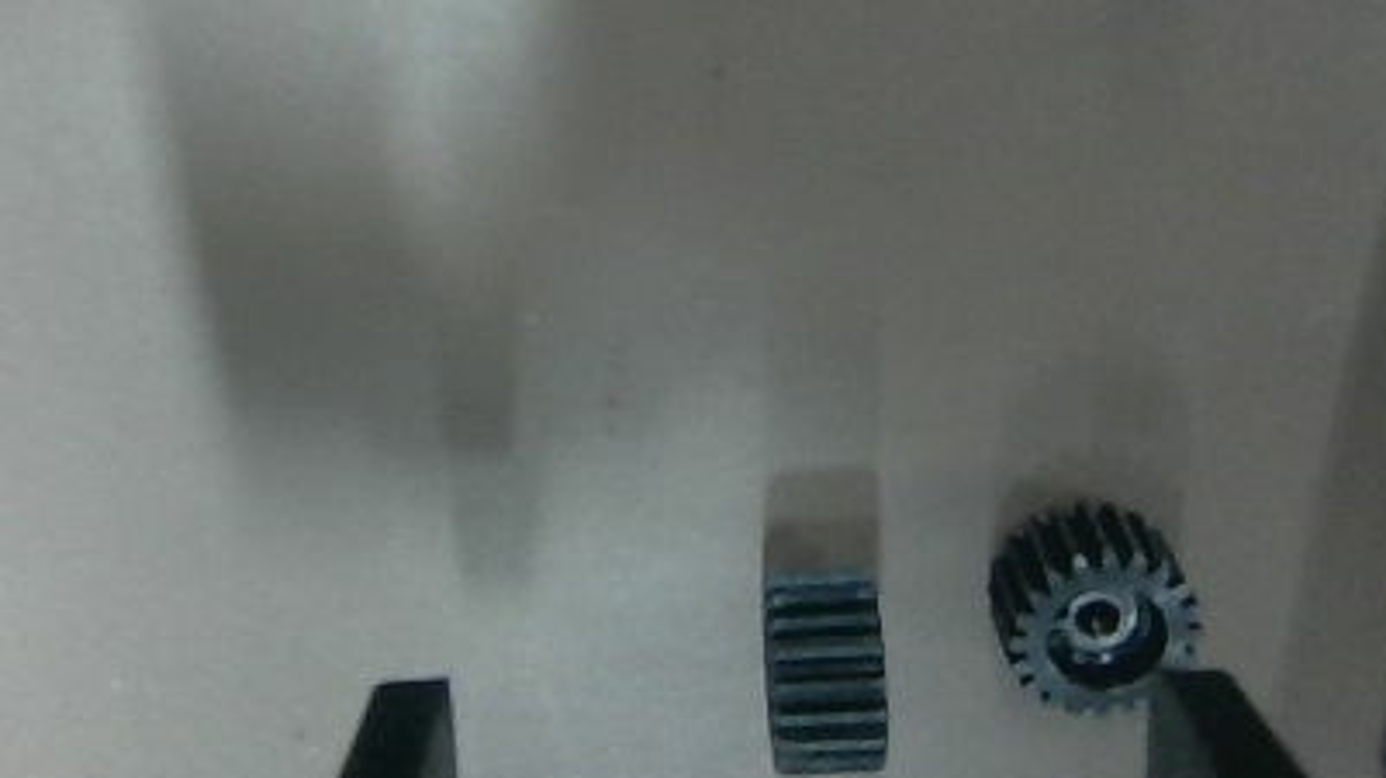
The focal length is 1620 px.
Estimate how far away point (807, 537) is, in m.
0.188
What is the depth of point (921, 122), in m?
0.171
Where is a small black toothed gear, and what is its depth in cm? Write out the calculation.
Pixel: (1090, 596)
Edge pixels: (1070, 510), (1119, 705)
Apparent span = √((1119 − 1070)² + (705 − 510)²) = 201 px
Actual span ≈ 2.3 cm
Depth = focal length × actual span / apparent span = 1620 × 2.3 / 201 = 18.5 cm
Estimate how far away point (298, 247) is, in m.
0.175
